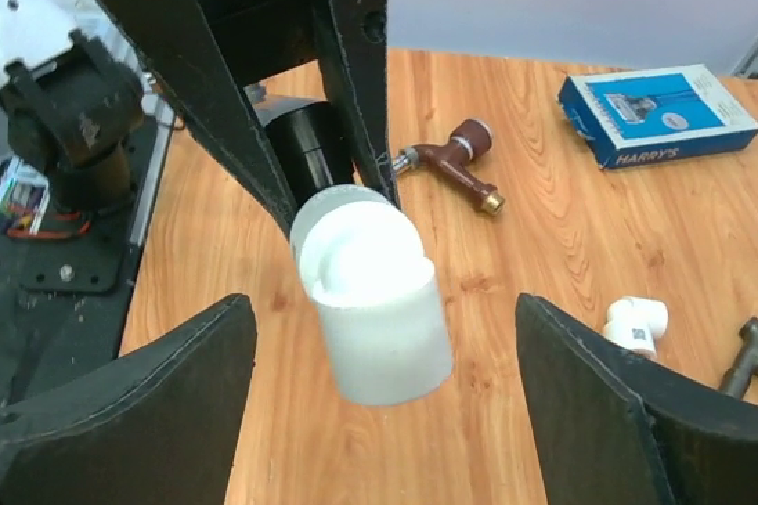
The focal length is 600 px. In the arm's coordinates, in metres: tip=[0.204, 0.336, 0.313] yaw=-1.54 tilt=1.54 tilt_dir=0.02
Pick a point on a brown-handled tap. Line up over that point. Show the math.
Brown-handled tap: at (453, 162)
Where the gripper would land: (365, 313)
Gap right in the picture: about 0.111 m
Gap up in the picture: about 0.333 m
Picture right, in the arm's axes = (cos(yaw), sin(yaw)) = (cos(-1.54), sin(-1.54)) = (0.031, -1.000)
Picture up, in the arm's axes = (-sin(yaw), cos(yaw)) = (1.000, 0.031)
Move = gap right * picture right + gap up * picture up = 0.111 * (0.031, -1.000) + 0.333 * (1.000, 0.031) = (0.336, -0.101) m
Target = tip + move = (0.204, 0.336) + (0.336, -0.101) = (0.540, 0.235) m
Length of the move = sqrt(0.336^2 + (-0.101)^2) = 0.351 m
Already lined up (within 0.02 m)? 0.351 >= 0.02, so no
